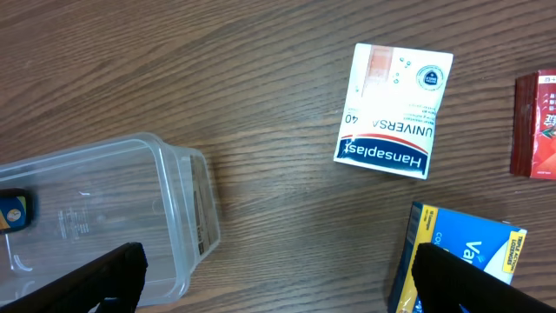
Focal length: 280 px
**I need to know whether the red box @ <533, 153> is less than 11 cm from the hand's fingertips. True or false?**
False.

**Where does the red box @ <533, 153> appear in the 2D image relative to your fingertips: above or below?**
Above.

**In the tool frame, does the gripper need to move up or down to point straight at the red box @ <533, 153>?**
Down.

